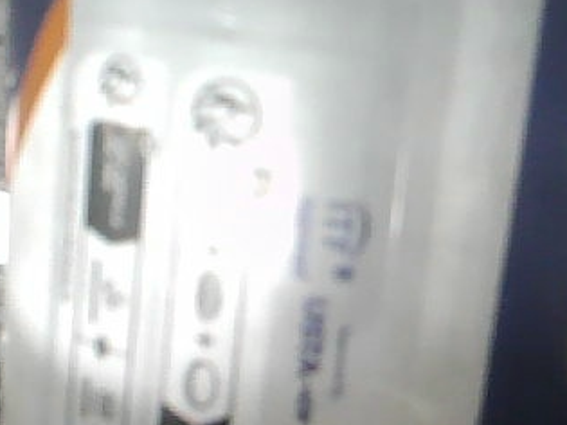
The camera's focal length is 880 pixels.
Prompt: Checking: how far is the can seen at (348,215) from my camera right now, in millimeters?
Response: 71mm

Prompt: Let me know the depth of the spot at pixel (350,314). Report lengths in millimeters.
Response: 72mm

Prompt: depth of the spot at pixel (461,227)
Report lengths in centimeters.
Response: 7.2cm

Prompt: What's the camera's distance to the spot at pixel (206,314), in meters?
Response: 0.073m

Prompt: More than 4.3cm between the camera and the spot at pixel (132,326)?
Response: Yes

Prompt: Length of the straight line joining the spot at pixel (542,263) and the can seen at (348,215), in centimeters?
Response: 1.8cm

